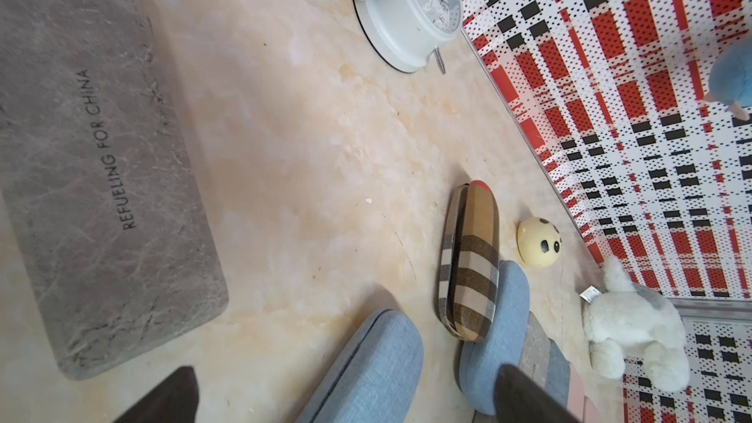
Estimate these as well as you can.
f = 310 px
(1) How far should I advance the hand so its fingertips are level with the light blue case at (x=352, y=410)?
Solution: 2.2 inches along the approach axis.
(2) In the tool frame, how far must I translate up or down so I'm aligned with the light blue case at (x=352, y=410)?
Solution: It's 4.0 inches down.
